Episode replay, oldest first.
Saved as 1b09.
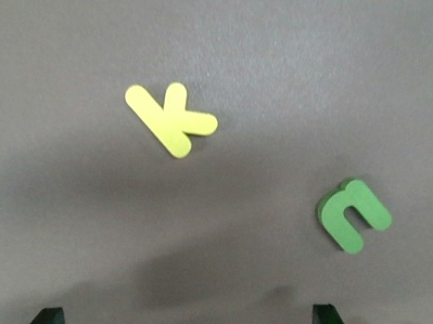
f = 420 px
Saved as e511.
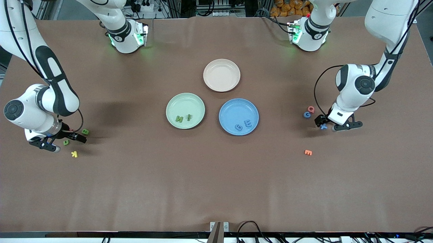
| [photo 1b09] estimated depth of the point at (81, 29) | 6.5 inches. |
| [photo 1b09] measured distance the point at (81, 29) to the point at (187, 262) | 4.0 inches. |
